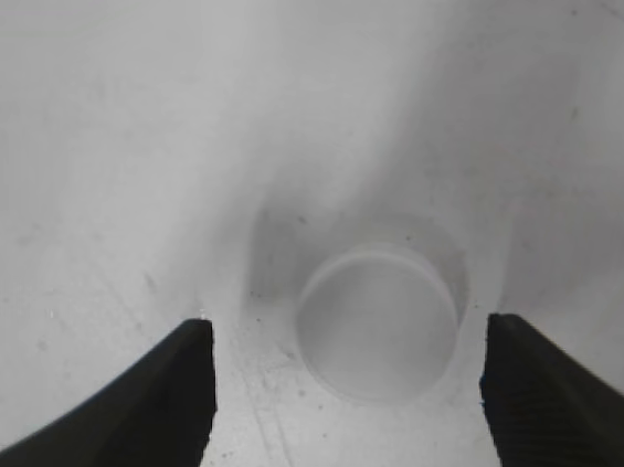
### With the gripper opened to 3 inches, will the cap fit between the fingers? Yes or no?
yes

